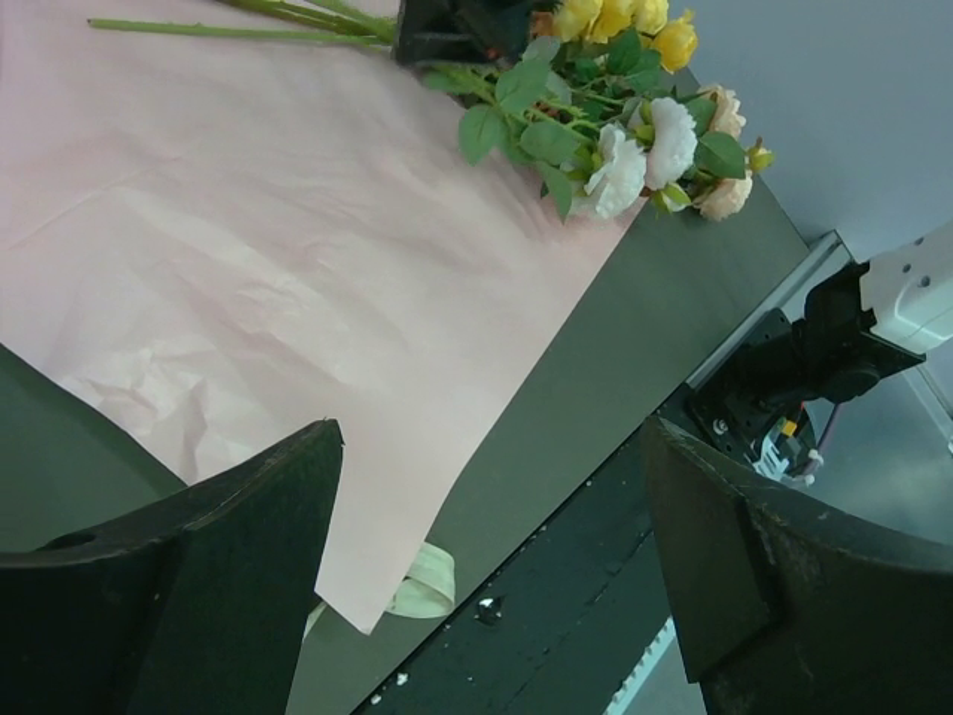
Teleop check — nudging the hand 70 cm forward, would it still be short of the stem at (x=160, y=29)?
No
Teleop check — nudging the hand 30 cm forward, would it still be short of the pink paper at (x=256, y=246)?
No
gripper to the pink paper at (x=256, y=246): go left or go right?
left
